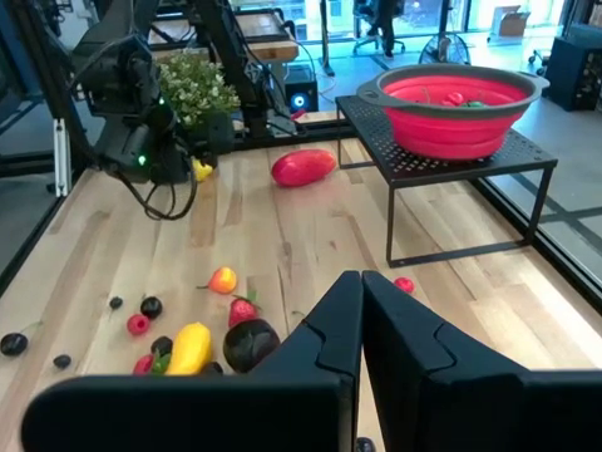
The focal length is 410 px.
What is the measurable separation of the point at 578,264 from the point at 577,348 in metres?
0.130

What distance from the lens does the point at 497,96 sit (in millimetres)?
527

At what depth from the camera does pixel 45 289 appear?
561mm

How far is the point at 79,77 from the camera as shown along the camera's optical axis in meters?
0.468

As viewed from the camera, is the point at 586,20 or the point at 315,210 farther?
the point at 586,20

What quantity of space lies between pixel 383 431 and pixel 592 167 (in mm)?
2824

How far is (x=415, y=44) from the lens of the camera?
157.57 inches

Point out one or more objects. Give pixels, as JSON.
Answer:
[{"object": "lemon", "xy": [201, 168]}]

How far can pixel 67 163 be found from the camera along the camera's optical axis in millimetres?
797

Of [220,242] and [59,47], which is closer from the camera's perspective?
[220,242]

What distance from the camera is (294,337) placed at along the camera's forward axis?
0.069 metres

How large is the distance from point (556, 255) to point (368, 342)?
53.3 centimetres

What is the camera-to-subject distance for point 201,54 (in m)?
0.737

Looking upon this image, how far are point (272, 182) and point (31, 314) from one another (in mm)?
416

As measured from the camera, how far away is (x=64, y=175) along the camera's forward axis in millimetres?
786

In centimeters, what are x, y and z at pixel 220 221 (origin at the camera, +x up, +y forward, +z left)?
(0.7, 66.9, 12.9)

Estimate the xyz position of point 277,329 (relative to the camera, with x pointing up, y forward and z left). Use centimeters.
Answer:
(-11.9, 47.0, 2.6)

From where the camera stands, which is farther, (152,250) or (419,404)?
(152,250)
